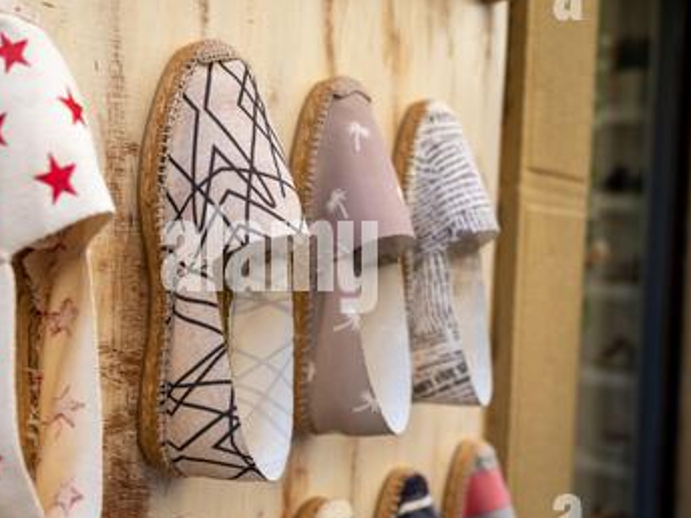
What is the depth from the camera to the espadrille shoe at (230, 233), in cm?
62.7
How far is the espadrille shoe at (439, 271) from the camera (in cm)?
84.4
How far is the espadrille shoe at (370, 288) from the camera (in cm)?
74.7
